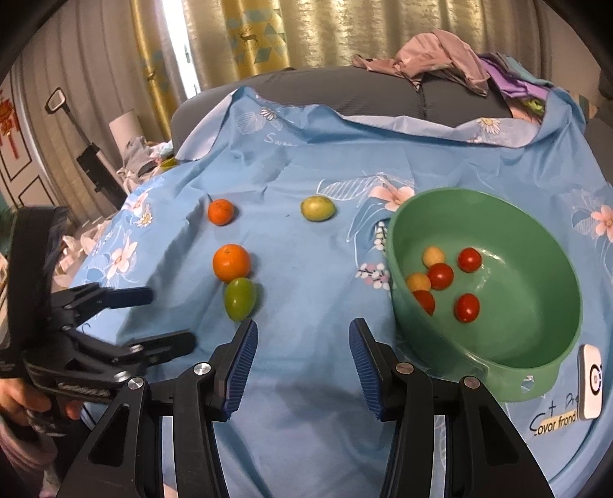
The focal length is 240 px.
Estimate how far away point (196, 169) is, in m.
0.50
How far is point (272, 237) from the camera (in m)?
0.32
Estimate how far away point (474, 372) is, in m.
0.11
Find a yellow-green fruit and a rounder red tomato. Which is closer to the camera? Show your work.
Yellow-green fruit: pixel (316, 208), depth ≈ 31.0 cm
Rounder red tomato: pixel (469, 258), depth ≈ 21.8 cm
Comparison: 21.8 < 31.0
Closer to the camera: rounder red tomato
